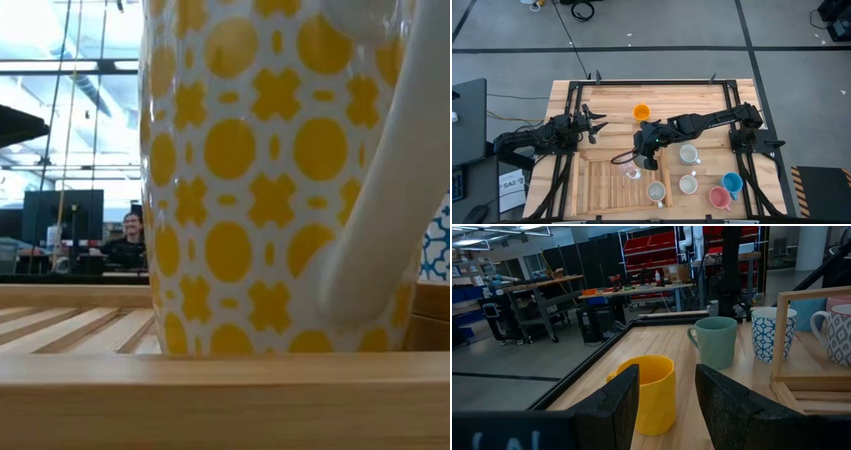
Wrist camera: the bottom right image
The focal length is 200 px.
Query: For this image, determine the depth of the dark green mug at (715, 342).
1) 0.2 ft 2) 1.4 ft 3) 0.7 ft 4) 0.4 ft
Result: 2) 1.4 ft
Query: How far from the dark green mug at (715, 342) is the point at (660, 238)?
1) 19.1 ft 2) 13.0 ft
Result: 2) 13.0 ft
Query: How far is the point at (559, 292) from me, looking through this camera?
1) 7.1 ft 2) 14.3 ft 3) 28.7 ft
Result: 2) 14.3 ft
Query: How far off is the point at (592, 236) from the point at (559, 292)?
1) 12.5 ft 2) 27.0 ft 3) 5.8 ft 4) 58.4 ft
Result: 3) 5.8 ft
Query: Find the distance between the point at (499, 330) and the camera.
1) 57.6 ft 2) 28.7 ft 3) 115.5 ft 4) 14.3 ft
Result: 4) 14.3 ft
